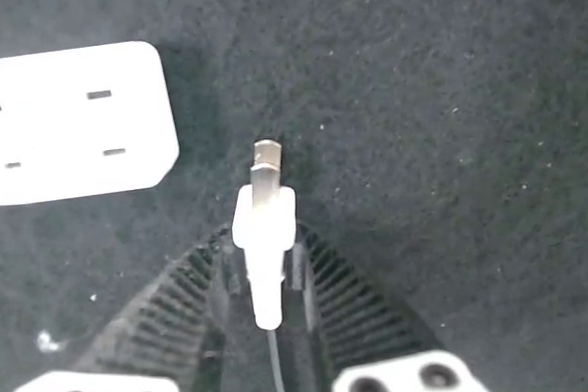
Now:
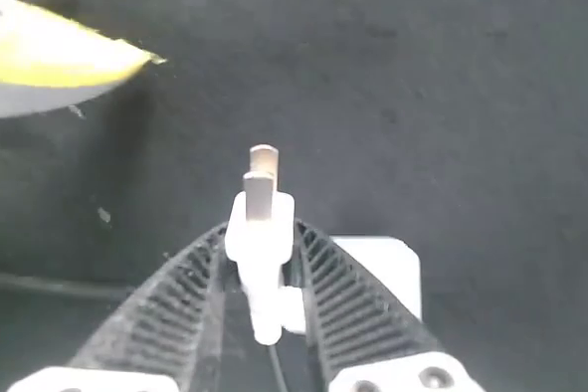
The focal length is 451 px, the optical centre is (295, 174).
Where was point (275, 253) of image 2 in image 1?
moved
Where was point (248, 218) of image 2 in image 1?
moved
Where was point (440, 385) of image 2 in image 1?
on the gripper
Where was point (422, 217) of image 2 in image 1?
out of view
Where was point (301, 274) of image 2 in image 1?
moved
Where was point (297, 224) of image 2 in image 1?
moved
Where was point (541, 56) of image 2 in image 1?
out of view
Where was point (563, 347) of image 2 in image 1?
[429, 173]
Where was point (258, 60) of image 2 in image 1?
out of view
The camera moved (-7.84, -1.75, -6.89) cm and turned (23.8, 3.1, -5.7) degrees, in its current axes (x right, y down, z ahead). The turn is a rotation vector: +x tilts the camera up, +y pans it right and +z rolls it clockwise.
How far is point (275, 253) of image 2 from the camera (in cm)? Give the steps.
Match in image 1: it moved, so can't triangulate
Depth ≈ 11.5 cm
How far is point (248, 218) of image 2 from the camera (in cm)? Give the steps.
Match in image 1: it moved, so can't triangulate
Depth ≈ 11.2 cm
